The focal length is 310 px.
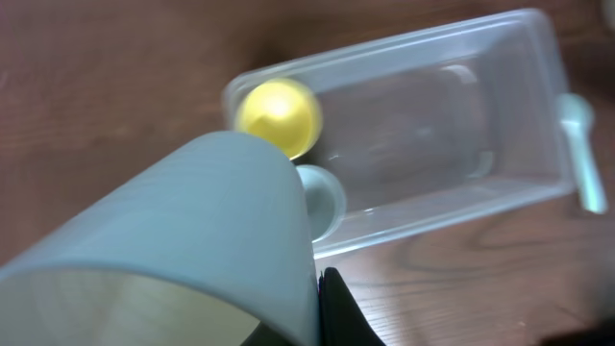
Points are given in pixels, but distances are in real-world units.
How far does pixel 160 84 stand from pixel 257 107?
0.507 ft

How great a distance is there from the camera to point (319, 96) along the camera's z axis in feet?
1.277

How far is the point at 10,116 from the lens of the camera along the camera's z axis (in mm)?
376

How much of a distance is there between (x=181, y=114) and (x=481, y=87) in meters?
0.383

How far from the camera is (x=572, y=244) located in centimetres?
41.2

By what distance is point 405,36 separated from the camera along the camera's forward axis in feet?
0.992

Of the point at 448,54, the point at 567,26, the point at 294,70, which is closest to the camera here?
the point at 294,70

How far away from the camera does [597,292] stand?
0.416 metres

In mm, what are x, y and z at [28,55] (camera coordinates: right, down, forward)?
(-341, -144, 374)

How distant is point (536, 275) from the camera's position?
41.1 centimetres

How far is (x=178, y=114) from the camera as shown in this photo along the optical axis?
1.260 feet

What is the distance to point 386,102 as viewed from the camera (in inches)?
15.50

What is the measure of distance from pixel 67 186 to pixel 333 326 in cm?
44.1

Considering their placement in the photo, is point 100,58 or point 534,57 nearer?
point 534,57

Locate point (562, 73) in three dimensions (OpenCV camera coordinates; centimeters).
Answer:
(33.1, -13.2, 40.4)

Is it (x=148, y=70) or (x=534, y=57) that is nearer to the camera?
(x=534, y=57)

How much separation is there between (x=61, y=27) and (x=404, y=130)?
440 mm

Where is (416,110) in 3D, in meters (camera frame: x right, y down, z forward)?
(0.135, -0.081, 0.396)

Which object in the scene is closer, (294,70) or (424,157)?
(294,70)

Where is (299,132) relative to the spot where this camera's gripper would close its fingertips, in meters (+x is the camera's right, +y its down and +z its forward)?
(-0.010, -0.075, 0.217)

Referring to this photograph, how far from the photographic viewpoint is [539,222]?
16.10 inches

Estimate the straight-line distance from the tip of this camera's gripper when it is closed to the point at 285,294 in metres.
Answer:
0.024

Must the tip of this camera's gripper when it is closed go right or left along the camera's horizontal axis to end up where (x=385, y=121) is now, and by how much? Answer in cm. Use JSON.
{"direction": "right", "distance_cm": 9.7}

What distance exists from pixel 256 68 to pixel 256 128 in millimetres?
112

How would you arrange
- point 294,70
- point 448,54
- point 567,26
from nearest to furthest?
point 294,70 → point 448,54 → point 567,26

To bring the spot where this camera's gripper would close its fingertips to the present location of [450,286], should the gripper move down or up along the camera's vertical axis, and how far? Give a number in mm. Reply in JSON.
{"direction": "down", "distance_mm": 114}

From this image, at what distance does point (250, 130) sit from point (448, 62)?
0.882 feet
